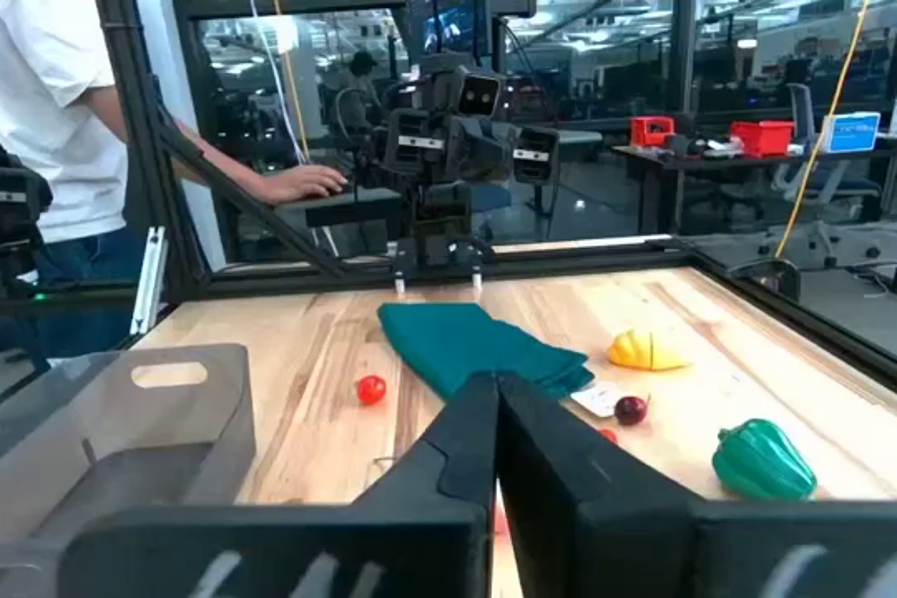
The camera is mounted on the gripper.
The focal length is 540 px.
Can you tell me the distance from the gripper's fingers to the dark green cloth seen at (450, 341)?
17.7 in
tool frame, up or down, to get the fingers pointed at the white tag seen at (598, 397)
down
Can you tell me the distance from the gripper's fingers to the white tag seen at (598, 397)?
14.3 in
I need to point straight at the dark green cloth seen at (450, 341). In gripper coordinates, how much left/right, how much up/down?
0.4 in left, then 7.1 in down
